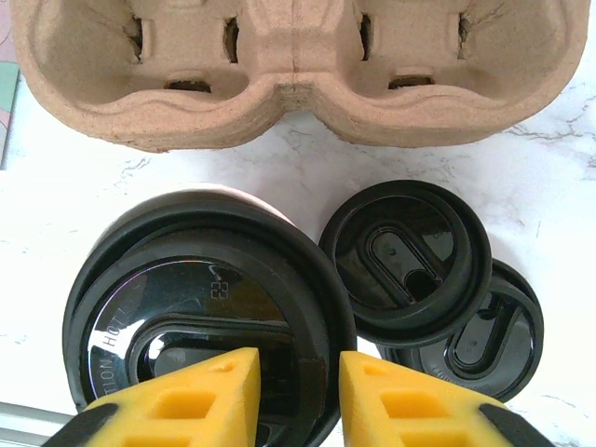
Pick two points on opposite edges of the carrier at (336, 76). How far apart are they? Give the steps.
Actual size ≈ 20.5 cm
Edge pixels: (24, 76), (572, 76)
Size in the image = 572 − 24 = 548 px
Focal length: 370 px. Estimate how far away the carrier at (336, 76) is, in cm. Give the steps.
Distance from the camera = focal length × actual size ÷ size in the image = 370 × 20.5 ÷ 548 = 13.8 cm
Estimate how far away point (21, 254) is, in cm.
23.4
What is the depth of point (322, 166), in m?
0.22
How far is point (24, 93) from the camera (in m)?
0.23
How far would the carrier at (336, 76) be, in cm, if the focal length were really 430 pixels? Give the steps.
Distance from the camera = focal length × actual size ÷ size in the image = 430 × 20.5 ÷ 548 = 16.1 cm
